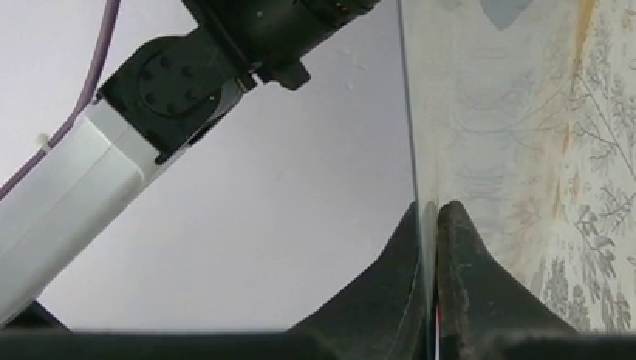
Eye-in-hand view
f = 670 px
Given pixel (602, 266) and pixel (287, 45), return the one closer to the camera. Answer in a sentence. In the comparison between pixel (602, 266) and pixel (287, 45), the closer to the camera is pixel (602, 266).
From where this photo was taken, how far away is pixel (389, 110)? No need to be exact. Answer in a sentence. Measured from the camera, pixel (389, 110) is 62 centimetres away.
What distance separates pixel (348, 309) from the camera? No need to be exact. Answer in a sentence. In camera coordinates, pixel (348, 309) has a depth of 9 centimetres.
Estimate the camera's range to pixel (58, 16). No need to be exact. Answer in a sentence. From the lens, pixel (58, 16) is about 62 centimetres away.
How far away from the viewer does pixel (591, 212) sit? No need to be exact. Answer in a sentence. Looking through the camera, pixel (591, 212) is about 31 centimetres away.
